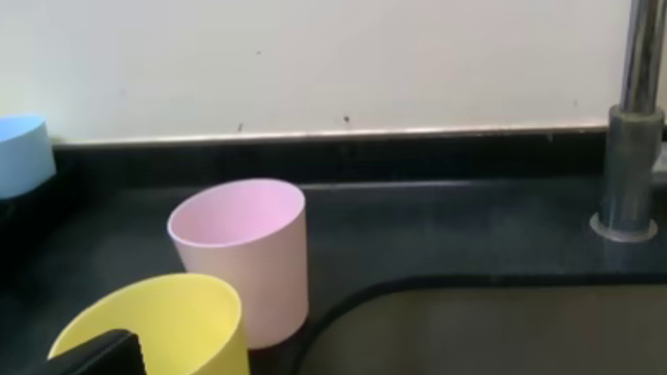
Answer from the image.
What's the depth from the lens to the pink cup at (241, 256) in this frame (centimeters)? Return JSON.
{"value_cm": 29.8}
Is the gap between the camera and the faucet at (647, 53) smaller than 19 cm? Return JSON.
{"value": false}
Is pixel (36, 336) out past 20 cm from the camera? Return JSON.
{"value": true}
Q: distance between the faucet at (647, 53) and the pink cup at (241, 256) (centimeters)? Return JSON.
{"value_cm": 27.8}
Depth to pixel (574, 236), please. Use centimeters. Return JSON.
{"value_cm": 40.1}
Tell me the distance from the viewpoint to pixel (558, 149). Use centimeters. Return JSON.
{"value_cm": 46.6}
